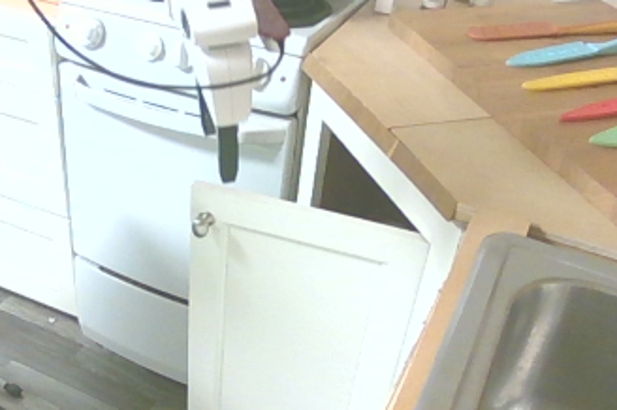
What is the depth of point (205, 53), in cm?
68.7
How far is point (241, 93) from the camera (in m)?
0.705
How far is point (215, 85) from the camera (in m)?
0.696
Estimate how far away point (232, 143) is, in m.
0.793
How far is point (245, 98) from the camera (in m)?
0.710
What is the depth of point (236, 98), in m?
0.708
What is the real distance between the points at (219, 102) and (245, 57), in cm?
4.9
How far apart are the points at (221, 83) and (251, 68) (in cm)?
3.1
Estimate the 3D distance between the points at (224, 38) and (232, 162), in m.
0.168
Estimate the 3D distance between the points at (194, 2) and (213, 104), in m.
0.094
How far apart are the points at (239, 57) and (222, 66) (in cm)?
1.8
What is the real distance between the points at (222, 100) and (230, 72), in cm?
2.8
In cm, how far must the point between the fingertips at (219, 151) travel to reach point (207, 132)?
4.0
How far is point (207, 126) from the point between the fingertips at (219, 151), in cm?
4.1
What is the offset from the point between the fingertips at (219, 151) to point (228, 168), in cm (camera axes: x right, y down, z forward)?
1.0, 2.5, -4.2
